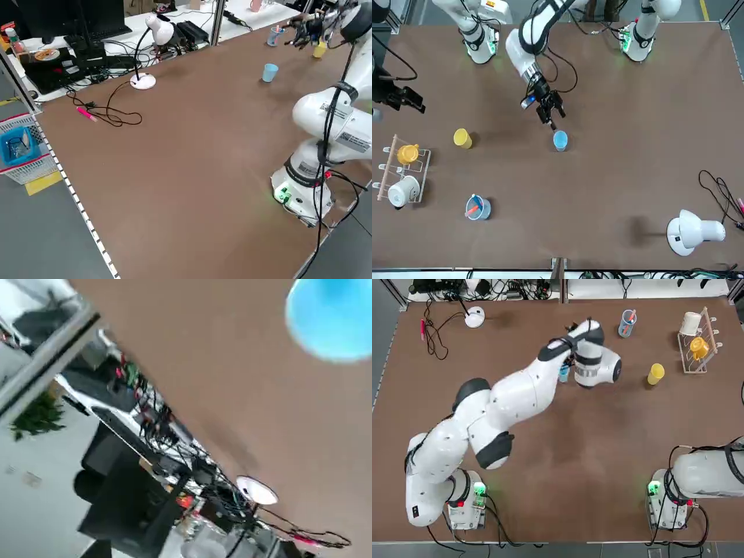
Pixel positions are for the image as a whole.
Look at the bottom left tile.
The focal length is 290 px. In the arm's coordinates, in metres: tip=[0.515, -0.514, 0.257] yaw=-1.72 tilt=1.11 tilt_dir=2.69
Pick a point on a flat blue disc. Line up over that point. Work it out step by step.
Flat blue disc: pixel (344, 311)
Where the gripper would land: (338, 311)
Error right in the image ≈ 0.005 m
Error up in the image ≈ 0.000 m
Image right, in the arm's axes = (cos(yaw), sin(yaw)) = (cos(-1.72), sin(-1.72)) = (-0.149, -0.989)
Image up, in the arm's axes = (-sin(yaw), cos(yaw)) = (0.989, -0.149)
Move = error right × image right + error up × image up = 0.005 × (-0.149, -0.989) + 0.000 × (0.989, -0.149) = (-0.001, -0.005) m
Target = tip + move = (0.515, -0.514) + (-0.001, -0.005) = (0.514, -0.519) m
Length of the move = √((-0.001)² + (-0.005)²) = 0.005 m
Lined up already (within 0.02 m)? 0.005 < 0.02, so yes
